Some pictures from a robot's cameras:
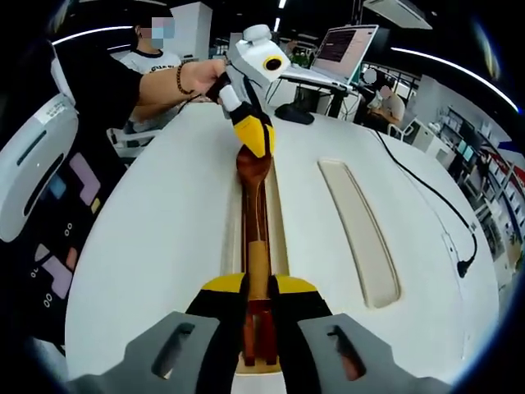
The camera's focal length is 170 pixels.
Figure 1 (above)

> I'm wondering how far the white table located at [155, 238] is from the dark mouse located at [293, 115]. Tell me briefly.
Roughly 385mm.
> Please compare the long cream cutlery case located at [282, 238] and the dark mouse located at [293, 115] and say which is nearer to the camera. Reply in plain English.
The long cream cutlery case, by the look of it.
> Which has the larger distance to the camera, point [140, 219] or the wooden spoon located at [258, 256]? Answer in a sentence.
My answer is point [140, 219].
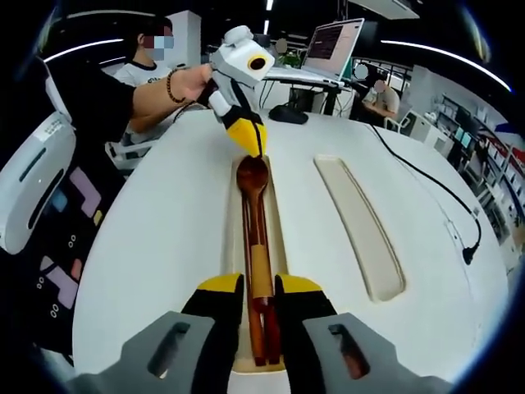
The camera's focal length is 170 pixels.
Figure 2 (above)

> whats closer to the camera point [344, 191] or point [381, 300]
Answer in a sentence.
It looks like point [381, 300] is nearer.
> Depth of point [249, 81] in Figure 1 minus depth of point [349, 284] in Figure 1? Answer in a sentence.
Point [249, 81] in Figure 1 sits 78mm further back.
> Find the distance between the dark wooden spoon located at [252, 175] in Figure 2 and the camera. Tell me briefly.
Roughly 204mm.
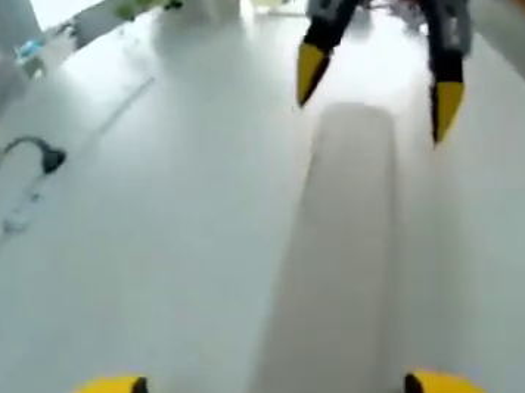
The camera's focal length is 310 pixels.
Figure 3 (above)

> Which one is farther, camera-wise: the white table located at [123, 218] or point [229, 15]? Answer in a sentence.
The more distant is point [229, 15].
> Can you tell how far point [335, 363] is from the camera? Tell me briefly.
120mm or so.
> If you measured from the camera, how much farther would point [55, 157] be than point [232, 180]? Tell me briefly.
by 62mm
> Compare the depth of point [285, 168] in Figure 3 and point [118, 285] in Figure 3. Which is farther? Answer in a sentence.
Point [285, 168] in Figure 3 is farther.
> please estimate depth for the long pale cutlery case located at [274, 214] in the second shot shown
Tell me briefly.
190mm.
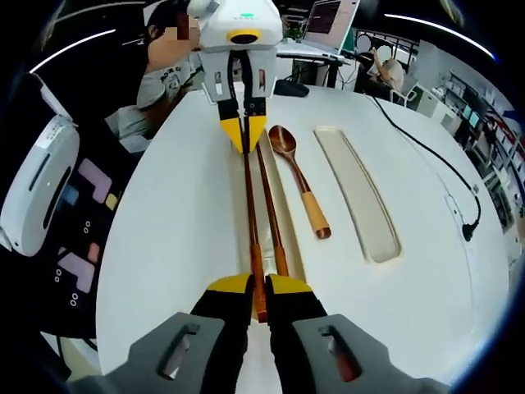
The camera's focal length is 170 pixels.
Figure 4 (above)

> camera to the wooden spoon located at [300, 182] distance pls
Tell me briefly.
Looks like 201mm.
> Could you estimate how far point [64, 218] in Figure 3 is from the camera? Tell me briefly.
Somewhere near 235mm.
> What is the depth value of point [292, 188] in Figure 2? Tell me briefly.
Looks like 224mm.
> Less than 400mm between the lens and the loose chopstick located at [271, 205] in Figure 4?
Yes.
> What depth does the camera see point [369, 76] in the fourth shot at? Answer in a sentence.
Its depth is about 1400mm.
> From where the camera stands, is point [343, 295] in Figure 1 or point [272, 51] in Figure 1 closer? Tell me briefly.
Point [343, 295] in Figure 1.
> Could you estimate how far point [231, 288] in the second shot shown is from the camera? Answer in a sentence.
The camera is 85mm from point [231, 288] in the second shot shown.
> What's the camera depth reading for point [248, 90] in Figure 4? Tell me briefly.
165mm, roughly.
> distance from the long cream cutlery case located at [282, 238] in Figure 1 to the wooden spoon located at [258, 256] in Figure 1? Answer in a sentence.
I get 46mm.
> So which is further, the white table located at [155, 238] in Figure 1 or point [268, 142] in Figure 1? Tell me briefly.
Probably point [268, 142] in Figure 1.
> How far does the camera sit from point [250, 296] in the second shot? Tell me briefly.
Approximately 125mm.
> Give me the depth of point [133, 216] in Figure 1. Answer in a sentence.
The depth is 160mm.
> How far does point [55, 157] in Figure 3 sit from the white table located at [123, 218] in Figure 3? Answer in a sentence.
The distance is about 159mm.
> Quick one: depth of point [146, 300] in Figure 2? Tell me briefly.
Roughly 108mm from the viewpoint.
